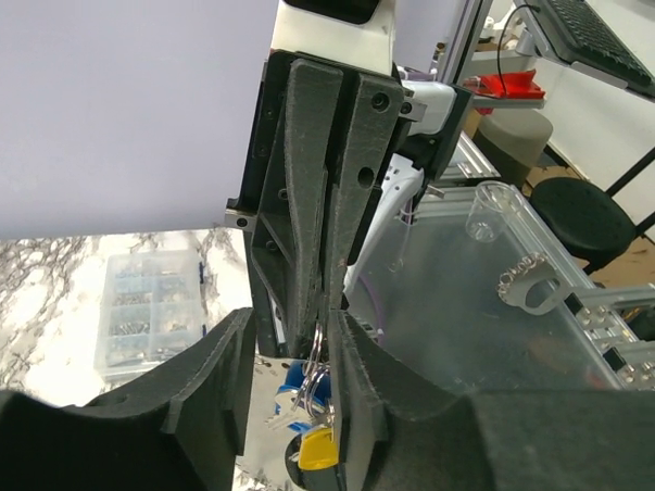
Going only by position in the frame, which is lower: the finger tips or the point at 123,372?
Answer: the point at 123,372
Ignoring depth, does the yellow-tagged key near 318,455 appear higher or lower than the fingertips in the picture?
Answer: lower
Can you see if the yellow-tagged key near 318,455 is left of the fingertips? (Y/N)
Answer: N
